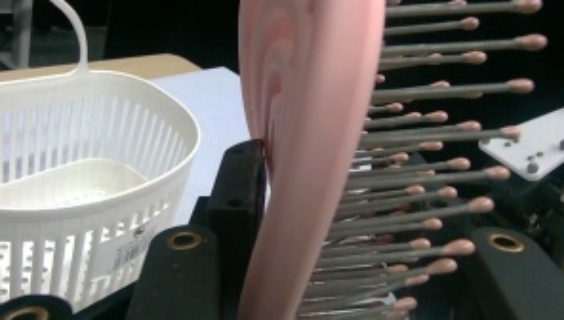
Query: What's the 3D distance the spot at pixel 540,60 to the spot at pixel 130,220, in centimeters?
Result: 123 cm.
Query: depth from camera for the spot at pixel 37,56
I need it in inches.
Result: 72 in.
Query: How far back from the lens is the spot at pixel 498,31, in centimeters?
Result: 115 cm.
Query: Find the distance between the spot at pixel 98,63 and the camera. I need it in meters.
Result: 0.55 m.
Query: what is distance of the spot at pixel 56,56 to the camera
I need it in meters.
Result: 1.89 m.
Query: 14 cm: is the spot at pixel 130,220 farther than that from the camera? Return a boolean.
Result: True
